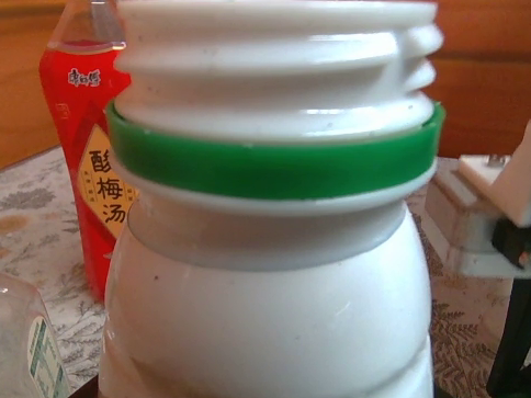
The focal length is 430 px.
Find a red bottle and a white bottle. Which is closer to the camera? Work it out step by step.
Red bottle: pixel (80, 81), depth ≈ 23.0 cm
White bottle: pixel (266, 359), depth ≈ 5.8 cm
Comparison: 5.8 < 23.0
Closer to the camera: white bottle
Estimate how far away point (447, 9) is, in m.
0.543
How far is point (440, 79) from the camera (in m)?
0.581
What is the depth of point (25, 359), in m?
0.151
